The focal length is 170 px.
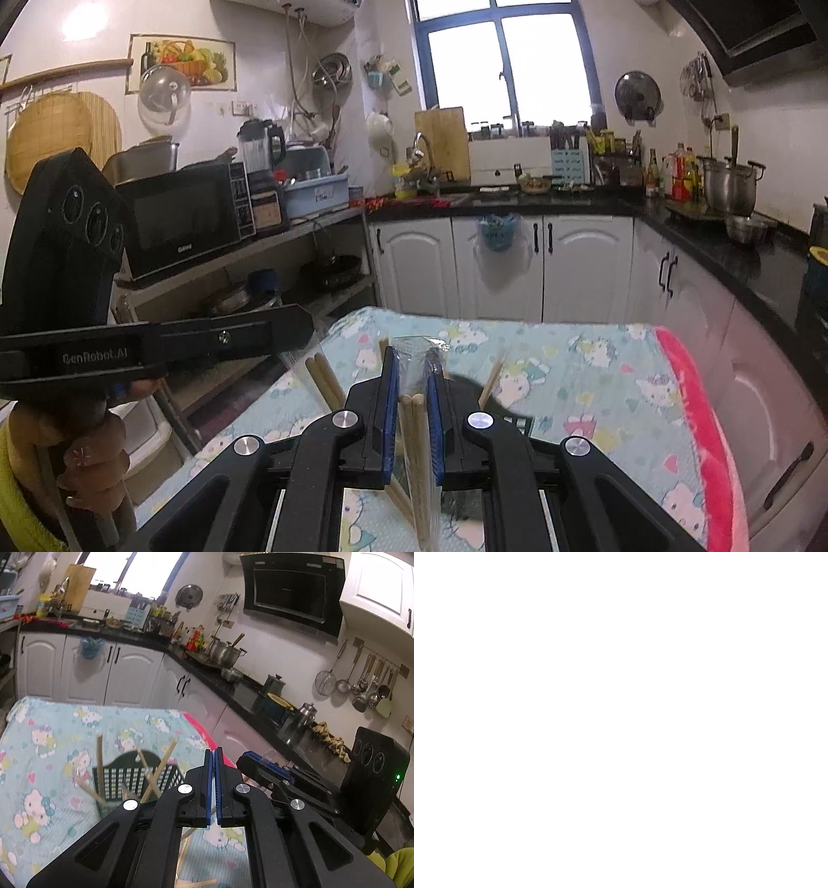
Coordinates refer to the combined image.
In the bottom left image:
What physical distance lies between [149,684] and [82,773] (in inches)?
46.25

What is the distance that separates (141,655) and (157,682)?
27.9 cm

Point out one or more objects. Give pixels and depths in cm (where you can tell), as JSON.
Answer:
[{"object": "dark green slotted utensil basket", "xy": [112, 782], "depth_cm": 28.8}, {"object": "light blue cartoon-cat cloth", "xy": [42, 737]}, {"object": "black counter", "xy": [239, 692]}]

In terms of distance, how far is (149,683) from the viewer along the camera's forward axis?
4.604 ft

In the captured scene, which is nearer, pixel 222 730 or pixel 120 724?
pixel 120 724

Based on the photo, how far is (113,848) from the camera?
0.04 meters

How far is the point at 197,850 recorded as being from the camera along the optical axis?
29.9 cm

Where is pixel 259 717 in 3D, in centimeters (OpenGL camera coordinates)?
(21.5, 1.1, -68.8)

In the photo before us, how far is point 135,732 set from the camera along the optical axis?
554 millimetres

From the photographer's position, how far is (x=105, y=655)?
1.05 metres

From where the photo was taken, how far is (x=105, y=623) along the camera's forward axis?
47.98 inches

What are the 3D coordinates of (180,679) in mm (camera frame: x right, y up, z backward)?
(-168, 261, -1083)

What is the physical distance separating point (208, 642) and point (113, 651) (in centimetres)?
98.0

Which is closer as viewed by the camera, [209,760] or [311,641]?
[209,760]

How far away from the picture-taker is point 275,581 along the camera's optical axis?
2.890 ft

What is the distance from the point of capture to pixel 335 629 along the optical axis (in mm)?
721

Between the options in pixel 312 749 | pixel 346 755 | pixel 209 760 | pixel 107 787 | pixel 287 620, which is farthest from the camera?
pixel 287 620

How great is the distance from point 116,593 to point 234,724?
167.3 centimetres
